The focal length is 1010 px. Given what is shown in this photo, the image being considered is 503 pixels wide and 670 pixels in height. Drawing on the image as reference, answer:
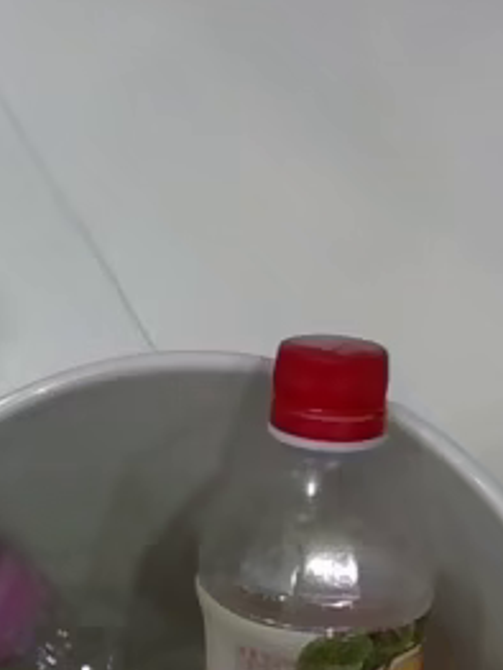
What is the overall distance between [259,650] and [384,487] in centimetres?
5.8

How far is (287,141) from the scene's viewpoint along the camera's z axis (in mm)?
647

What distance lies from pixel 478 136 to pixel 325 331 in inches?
6.96

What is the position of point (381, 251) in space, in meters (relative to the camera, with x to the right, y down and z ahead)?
(0.075, -0.047, 0.602)

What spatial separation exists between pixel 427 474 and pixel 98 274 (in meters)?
0.338

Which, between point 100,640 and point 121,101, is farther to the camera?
point 121,101

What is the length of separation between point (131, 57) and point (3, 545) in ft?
1.465

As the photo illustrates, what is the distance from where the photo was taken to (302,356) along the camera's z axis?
0.861 ft

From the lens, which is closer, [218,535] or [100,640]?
[218,535]

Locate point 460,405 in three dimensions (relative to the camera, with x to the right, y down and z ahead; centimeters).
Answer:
(11.2, 3.9, 54.6)

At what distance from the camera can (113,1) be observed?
71.3cm

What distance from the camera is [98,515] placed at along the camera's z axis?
33.1cm

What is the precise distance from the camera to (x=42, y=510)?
31.6 cm

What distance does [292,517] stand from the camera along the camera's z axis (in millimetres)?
272

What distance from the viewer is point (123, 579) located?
14.21 inches

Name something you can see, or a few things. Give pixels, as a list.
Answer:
- clear pink-capped bottle [60, 668]

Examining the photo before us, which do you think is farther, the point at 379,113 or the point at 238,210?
the point at 379,113

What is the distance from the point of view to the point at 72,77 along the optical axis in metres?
0.671
